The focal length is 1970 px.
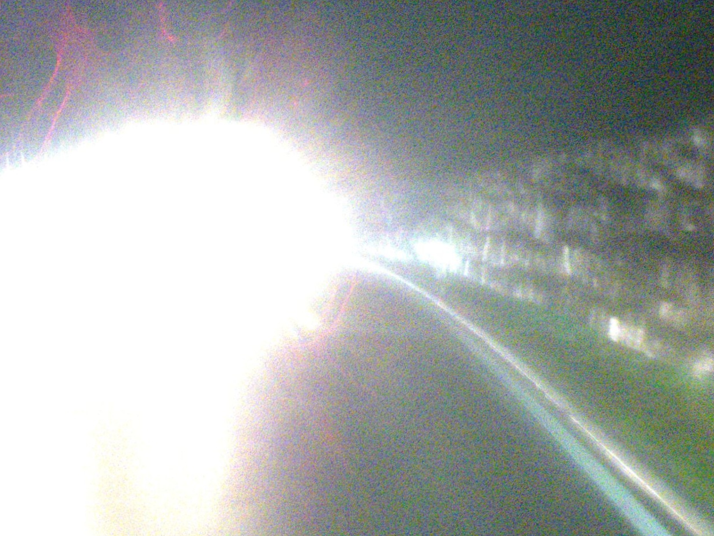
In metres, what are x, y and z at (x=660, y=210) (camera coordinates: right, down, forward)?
(2.94, -0.55, 19.07)

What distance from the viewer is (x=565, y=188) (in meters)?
28.6

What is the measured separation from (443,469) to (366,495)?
1063 millimetres

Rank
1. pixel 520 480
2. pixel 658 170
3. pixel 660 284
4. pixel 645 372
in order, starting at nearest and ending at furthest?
pixel 520 480, pixel 645 372, pixel 660 284, pixel 658 170

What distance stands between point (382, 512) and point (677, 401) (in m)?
4.84

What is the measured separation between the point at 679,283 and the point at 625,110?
102 feet

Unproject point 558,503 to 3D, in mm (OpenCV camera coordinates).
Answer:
(1061, 1238, 10433)

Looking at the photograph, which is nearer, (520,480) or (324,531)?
(324,531)

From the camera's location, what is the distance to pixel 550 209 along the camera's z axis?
99.3 feet

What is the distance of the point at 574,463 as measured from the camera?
41.1ft

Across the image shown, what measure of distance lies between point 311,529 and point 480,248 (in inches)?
1282

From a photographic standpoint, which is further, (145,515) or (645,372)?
(645,372)

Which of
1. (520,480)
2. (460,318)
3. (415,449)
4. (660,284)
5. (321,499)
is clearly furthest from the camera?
(460,318)

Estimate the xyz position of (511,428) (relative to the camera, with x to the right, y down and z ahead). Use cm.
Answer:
(111, 114, 1417)

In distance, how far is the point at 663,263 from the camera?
18212 millimetres

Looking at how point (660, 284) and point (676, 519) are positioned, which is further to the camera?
point (660, 284)

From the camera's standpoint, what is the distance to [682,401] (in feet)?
47.1

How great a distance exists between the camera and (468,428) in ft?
47.6

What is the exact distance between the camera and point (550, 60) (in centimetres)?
5232

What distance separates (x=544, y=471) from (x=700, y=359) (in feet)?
13.5

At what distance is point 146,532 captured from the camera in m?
9.47

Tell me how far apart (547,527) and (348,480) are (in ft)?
7.08

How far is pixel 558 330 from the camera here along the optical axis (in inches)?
928
